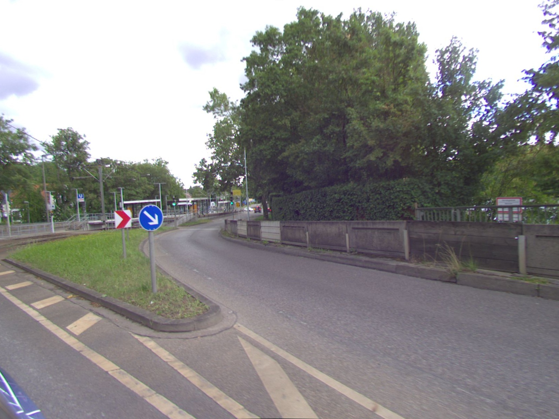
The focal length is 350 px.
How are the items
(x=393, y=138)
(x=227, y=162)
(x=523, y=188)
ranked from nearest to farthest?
(x=393, y=138)
(x=523, y=188)
(x=227, y=162)

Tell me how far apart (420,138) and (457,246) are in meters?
4.03

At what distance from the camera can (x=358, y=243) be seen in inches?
383

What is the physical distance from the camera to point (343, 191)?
12554 millimetres

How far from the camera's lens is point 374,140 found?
35.2 feet

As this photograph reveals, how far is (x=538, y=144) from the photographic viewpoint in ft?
34.8

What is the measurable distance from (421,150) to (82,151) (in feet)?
192

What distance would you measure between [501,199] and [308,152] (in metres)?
6.61

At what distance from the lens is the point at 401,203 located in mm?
10254

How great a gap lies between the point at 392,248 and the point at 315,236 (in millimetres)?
3324

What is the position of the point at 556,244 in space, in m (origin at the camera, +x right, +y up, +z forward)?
(4.61, -0.56, 5.76)

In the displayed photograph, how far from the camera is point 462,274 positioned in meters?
6.67

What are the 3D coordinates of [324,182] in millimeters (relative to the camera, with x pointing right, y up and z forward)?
(1790, 1064, 13906)

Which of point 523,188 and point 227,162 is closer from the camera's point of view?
point 523,188

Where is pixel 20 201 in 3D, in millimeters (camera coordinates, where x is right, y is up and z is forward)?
(-38751, 1130, 52430)

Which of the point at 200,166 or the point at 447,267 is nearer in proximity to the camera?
the point at 447,267

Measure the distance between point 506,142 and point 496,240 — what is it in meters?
3.97

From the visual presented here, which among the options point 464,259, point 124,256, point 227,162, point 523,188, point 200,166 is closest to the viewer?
point 464,259

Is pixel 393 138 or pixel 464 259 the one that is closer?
pixel 464 259

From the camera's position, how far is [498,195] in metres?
11.4

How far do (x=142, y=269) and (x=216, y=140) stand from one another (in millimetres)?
29753

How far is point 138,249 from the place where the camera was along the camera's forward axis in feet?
52.0

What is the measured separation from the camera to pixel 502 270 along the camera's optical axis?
21.2 feet
